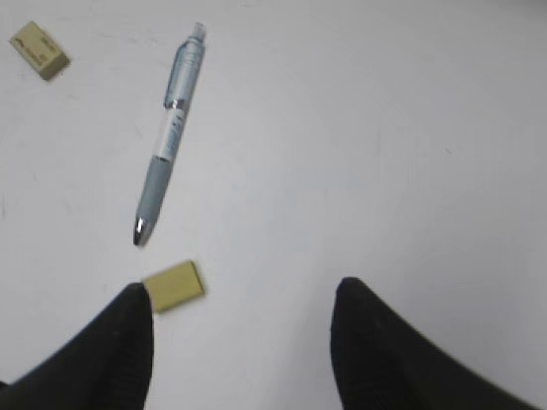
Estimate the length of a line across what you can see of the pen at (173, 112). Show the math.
Real span ≈ 14.2 cm
Edge pixels: (138, 244), (198, 22)
Span in the image = √((198 − 138)² + (244 − 22)²) = 230 px
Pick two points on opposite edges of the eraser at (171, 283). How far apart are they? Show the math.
Real span ≈ 1.9 cm
Edge pixels: (166, 270), (180, 303)
Span in the image = √((180 − 166)² + (303 − 270)²) = 36 px
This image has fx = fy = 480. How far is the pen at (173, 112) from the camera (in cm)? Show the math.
Depth = focal length × real span / span in the image = 480 × 14.2 / 230 = 29.6 cm
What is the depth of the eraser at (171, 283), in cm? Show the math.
Depth = focal length × real span / span in the image = 480 × 1.9 / 36 = 25.3 cm
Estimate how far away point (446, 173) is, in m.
0.276
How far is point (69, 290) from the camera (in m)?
0.278
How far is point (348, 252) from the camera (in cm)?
27.2
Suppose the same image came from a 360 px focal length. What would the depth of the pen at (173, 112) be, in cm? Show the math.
Depth = focal length × real span / span in the image = 360 × 14.2 / 230 = 22.2 cm
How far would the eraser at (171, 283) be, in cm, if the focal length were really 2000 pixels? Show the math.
Depth = focal length × real span / span in the image = 2000 × 1.9 / 36 = 105.6 cm
